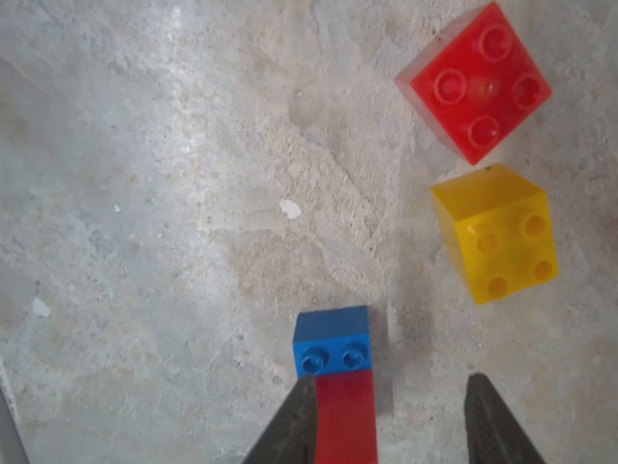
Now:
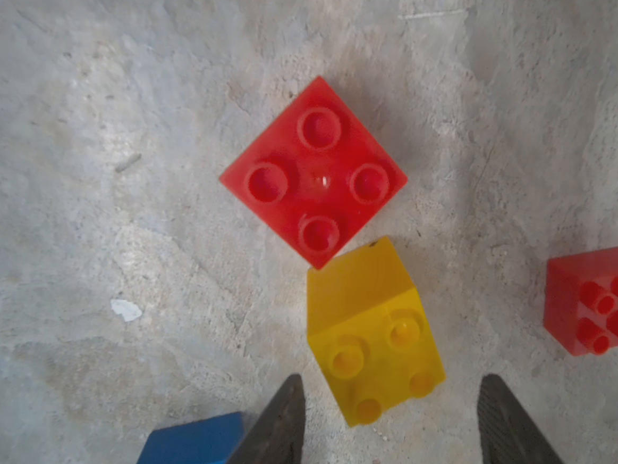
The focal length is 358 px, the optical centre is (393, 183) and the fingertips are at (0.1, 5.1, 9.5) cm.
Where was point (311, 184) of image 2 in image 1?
[479, 90]
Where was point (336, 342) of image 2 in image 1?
[482, 226]
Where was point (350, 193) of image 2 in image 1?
[512, 99]
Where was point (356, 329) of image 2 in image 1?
[496, 219]
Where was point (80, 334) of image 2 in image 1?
[255, 226]
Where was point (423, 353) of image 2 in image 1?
[548, 245]
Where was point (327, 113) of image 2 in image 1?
[503, 29]
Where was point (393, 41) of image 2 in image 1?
out of view
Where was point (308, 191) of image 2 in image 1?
[475, 96]
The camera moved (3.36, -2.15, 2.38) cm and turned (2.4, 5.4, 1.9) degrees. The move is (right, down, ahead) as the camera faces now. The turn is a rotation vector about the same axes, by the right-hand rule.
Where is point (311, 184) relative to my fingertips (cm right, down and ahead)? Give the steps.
In image 1: (479, 90)
Lens distortion: small
Without the rotation = (479, 90) rotated by (-2.4, -5.4, -1.9) degrees = (441, 105)
Shift in x = 441 − 311 = 130 px
Pixels from centre = 441 − 393 = 48 px
Depth = (focal length × move right − pixels from centre × move ahead) / shift = (358 × 3.36 − 48 × 2.38) / 130 = (1202.88 − 114.24) / 130 = 1088.64 / 130 = 8.4 cm
Right of the camera = (x − centre x) × depth / focal length = (311 − 393) × 8.4 / 358 = -1.9 cm
Down from the camera = (y − centre y) × depth / focal length = (184 − 183) × 8.4 / 358 = 0.0 cm
Offset = (right, down, depth) − fingertips = (-1.9, 0.0, 8.4) − (0.1, 5.1, 9.5) = (-2.0, -5.1, -1.1) cm
Between the fingers? no
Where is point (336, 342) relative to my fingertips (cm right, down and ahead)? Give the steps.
In image 1: (482, 226)
Lens distortion: small
Without the rotation = (482, 226) rotated by (-2.4, -5.4, -1.9) degrees = (449, 238)
Shift in x = 449 − 336 = 113 px
Pixels from centre = 449 − 393 = 56 px
Depth = (focal length × move right − pixels from centre × move ahead) / shift = (358 × 3.36 − 56 × 2.38) / 113 = (1202.88 − 133.28) / 113 = 1069.6 / 113 = 9.5 cm
Right of the camera ≈ -1.5 cm
Down from the camera ≈ 3.9 cm
Offset = (right, down, depth) − fingertips = (-1.5, 3.9, 9.5) − (0.1, 5.1, 9.5) = (-1.6, -1.2, 0.0) cm
Between the fingers? maybe
